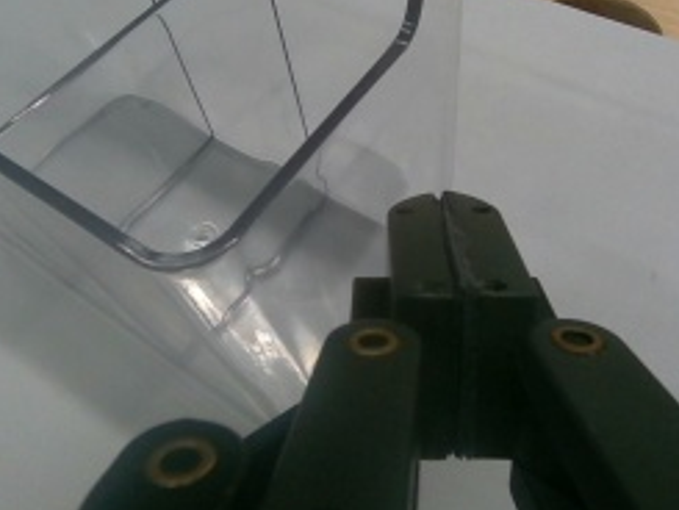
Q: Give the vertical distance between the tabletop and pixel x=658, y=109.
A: around 0 millimeters
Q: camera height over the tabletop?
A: around 139 millimeters
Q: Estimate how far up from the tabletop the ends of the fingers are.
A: around 42 millimeters
